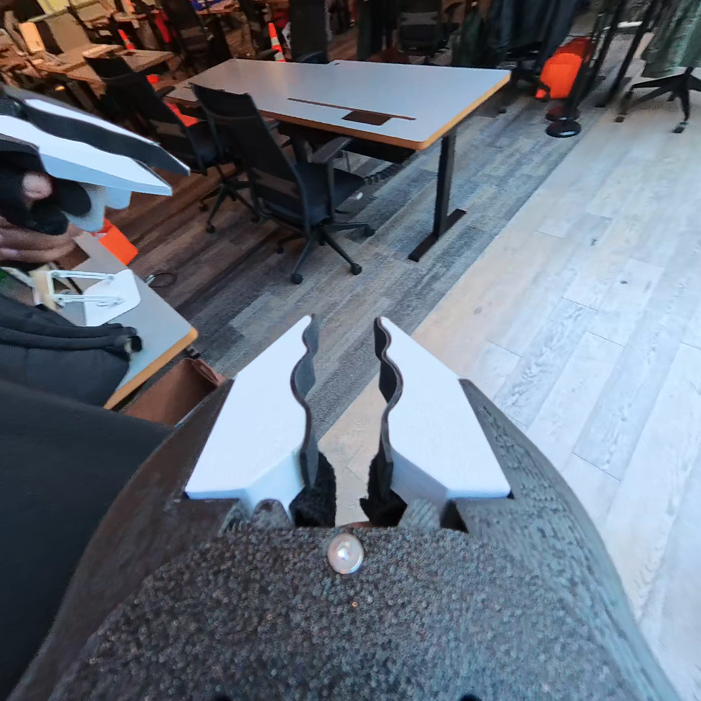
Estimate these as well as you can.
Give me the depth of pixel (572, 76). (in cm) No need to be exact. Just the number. 254
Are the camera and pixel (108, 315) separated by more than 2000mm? no
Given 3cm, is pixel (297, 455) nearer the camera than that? no
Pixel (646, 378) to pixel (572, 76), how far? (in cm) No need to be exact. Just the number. 287
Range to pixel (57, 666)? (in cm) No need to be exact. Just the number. 4
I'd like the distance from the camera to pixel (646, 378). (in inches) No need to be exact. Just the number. 50
